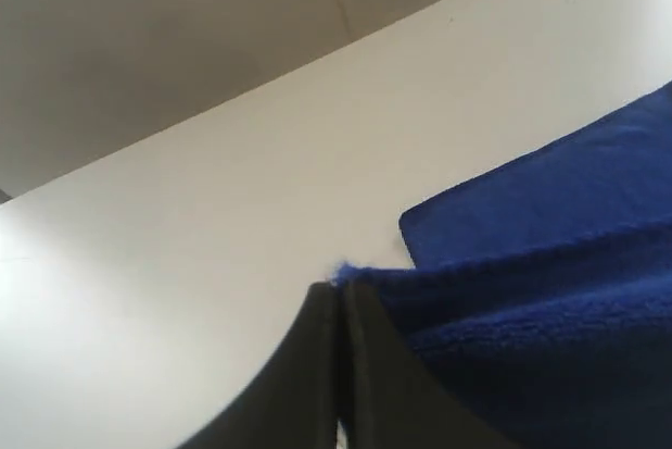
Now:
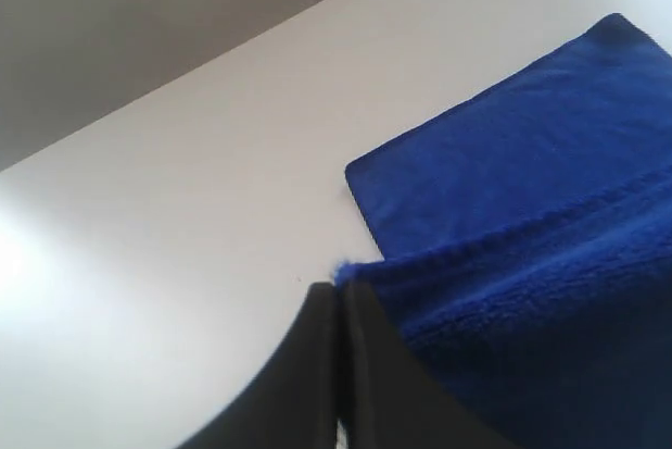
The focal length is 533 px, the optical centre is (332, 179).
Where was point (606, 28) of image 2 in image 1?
out of view
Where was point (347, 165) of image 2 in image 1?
[403, 214]
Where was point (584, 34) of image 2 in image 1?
[660, 89]
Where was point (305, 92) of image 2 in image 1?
[354, 129]
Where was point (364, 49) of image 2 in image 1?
[417, 87]
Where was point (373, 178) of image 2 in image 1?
[429, 229]
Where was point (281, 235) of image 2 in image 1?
hidden
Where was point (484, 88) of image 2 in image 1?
[550, 139]
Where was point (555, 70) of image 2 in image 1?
[629, 125]
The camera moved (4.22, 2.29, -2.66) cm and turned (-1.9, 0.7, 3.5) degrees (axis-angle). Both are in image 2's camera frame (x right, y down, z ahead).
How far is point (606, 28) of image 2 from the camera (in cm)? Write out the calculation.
Match in image 1: out of view, so can't triangulate
Depth by eye ≈ 49.9 cm
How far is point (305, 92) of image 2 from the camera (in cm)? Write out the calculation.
Match in image 1: (354, 129)
Lens distortion: small
Corrected for the turn = (354, 129) rotated by (1.9, -0.7, -3.5) degrees = (344, 110)
Shift in x = 344 − 305 = 39 px
Pixels from centre = 344 − 332 = 12 px
Depth = (focal length × move right − pixels from centre × move ahead) ÷ shift = (533 × 4.22 − 12 × (-2.66)) ÷ 39 = (2249.26 − (-31.92)) ÷ 39 = 2281.18 ÷ 39 = 58.5 cm
